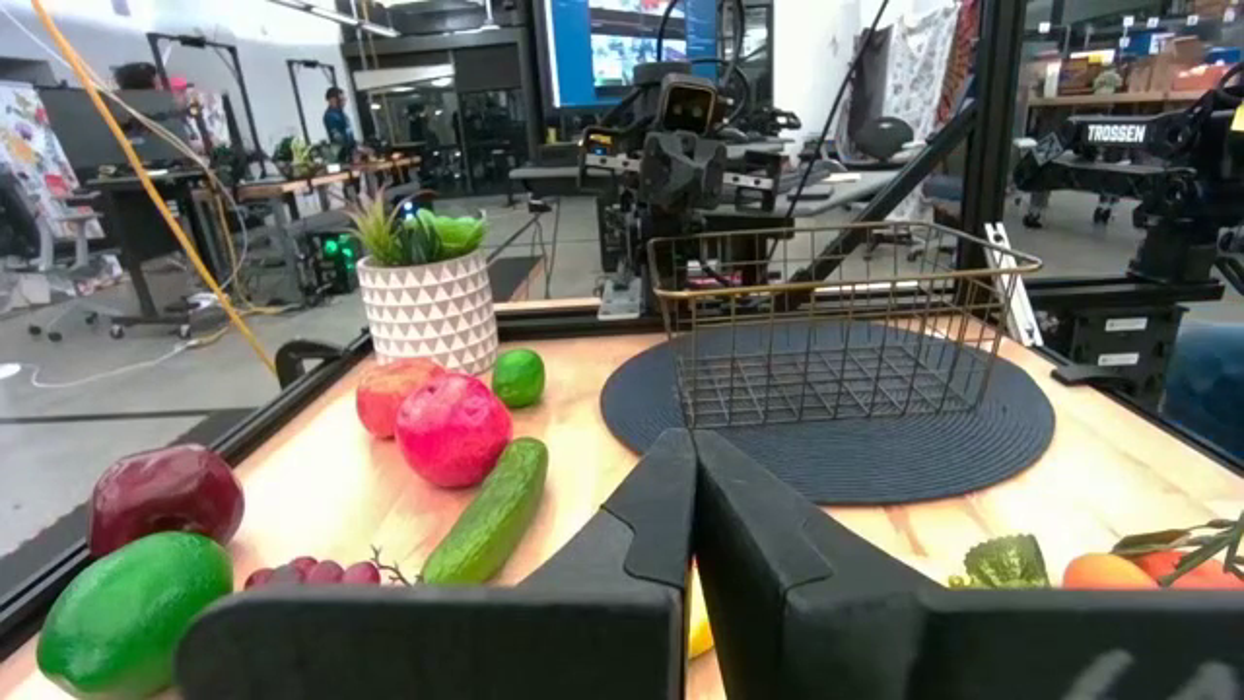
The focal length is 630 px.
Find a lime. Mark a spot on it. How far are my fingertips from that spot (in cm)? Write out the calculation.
Where the fingertips would meet: at (685, 466), depth: about 11.0 cm
Lime: at (519, 366), depth: about 56.8 cm
Forward = object depth - fingertip depth = 56.8 - 11.0 = 45.8 cm
Right of the fingertips: about -10.6 cm
Down from the fingertips: about -1.0 cm
Total distance = sqrt(forward^2 + right^2 + down^2) = sqrt(45.8^2 + (-10.6)^2 + (-1.0)^2) = 47.0 cm
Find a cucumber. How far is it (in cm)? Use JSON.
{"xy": [469, 557], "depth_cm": 33.5}
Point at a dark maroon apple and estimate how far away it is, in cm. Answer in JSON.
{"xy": [170, 489], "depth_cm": 36.4}
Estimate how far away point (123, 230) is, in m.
3.948
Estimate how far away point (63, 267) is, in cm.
436.1
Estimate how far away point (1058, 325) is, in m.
0.748
